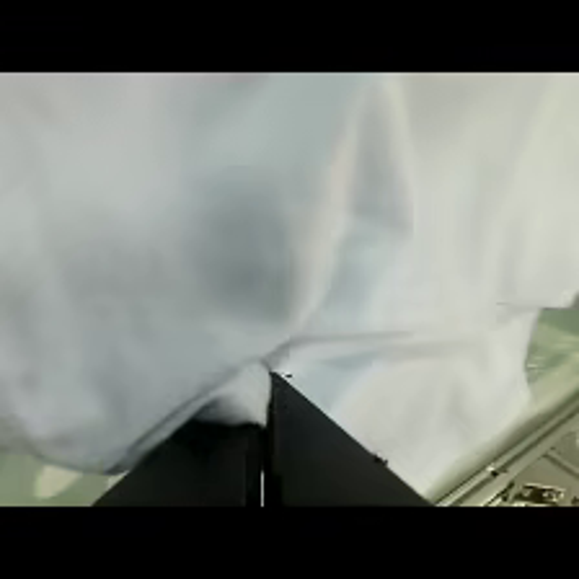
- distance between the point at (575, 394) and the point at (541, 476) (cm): 7
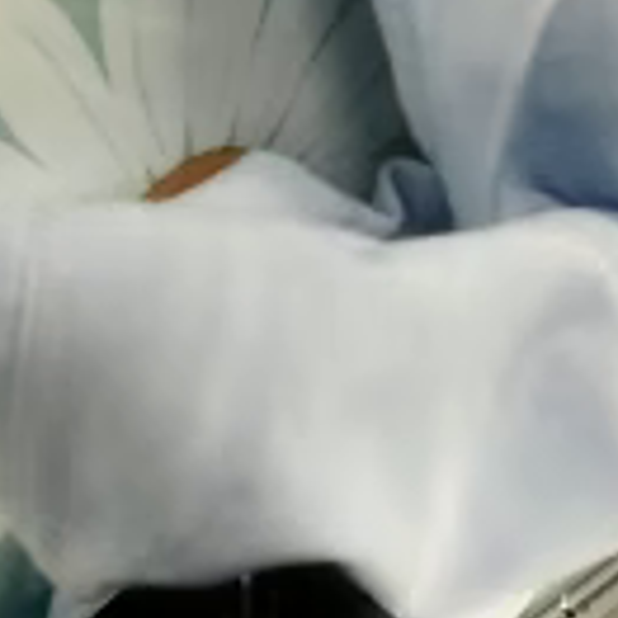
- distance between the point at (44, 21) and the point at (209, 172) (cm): 4
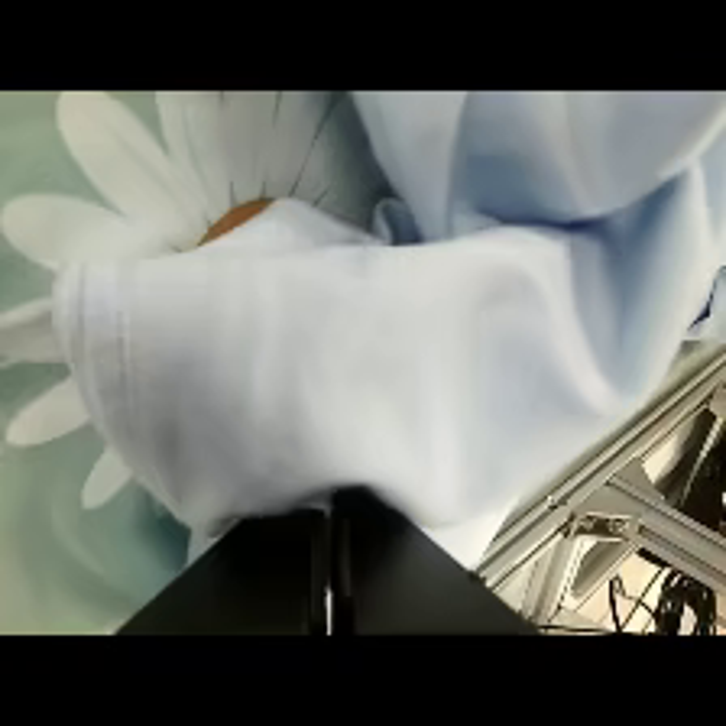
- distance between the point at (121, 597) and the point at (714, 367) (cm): 49
